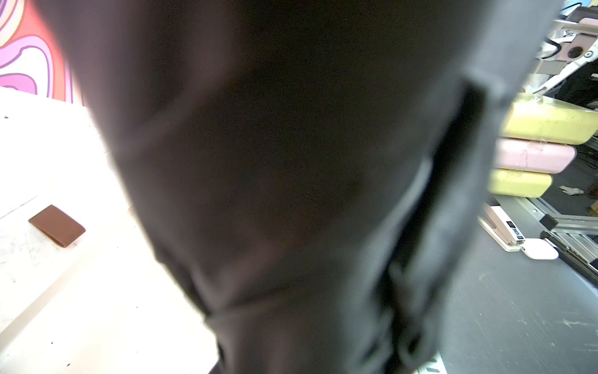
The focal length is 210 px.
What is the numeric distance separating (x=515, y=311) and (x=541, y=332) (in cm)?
3.5

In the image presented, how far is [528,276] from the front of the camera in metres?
0.405

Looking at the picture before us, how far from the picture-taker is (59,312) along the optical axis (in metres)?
0.231

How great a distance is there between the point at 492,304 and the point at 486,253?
0.371ft

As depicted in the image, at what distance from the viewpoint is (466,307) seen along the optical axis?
355mm

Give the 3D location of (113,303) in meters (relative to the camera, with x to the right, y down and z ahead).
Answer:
(-0.226, 0.136, 0.252)

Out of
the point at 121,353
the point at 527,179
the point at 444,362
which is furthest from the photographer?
the point at 527,179

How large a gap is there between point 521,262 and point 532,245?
6.0cm

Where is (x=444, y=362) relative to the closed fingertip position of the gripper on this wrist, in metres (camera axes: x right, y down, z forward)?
(0.203, 0.186, 0.200)

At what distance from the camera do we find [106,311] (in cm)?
24.5

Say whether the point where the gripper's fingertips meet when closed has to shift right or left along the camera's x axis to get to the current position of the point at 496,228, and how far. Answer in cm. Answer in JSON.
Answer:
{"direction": "right", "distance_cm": 44.7}

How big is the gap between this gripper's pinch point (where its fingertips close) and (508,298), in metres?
0.483

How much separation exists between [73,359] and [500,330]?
565mm

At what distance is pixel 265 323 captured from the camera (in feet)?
0.186

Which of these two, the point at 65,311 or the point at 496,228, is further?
the point at 496,228

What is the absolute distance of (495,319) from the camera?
34.3 centimetres

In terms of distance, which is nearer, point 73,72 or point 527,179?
point 73,72

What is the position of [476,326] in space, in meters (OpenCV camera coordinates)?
(0.282, 0.213, 0.334)

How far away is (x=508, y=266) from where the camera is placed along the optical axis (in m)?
0.420

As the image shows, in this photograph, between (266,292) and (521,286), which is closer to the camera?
(266,292)

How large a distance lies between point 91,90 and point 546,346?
56.5cm

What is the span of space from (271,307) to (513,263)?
590 millimetres

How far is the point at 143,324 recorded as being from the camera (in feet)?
0.810

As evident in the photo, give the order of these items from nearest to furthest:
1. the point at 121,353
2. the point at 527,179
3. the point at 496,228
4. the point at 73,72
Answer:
the point at 73,72 < the point at 121,353 < the point at 496,228 < the point at 527,179

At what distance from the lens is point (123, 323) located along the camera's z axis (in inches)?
9.56

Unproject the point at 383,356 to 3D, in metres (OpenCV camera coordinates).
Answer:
(0.025, 0.049, 0.063)

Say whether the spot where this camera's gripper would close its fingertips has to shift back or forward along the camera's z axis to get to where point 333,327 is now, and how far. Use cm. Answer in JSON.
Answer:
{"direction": "back", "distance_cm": 3.8}
